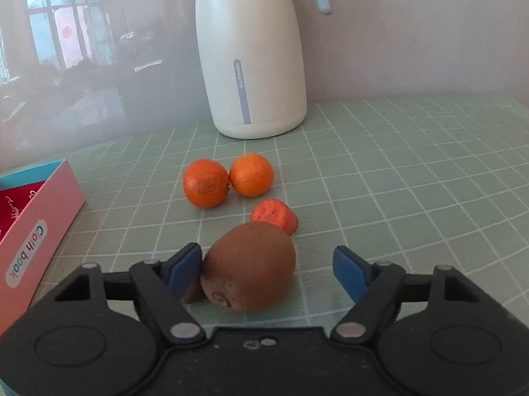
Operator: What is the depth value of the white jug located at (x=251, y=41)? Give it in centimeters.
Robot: 27.3 centimeters.
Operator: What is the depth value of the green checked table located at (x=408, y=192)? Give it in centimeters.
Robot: 22.4 centimeters.
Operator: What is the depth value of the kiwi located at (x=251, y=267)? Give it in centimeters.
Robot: 13.3 centimeters.
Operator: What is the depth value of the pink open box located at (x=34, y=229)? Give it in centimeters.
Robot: 18.5 centimeters.
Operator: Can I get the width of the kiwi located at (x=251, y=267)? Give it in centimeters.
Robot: About 4.7 centimeters across.
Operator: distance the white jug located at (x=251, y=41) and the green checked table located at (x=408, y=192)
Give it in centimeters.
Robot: Around 21.7 centimeters, point to point.
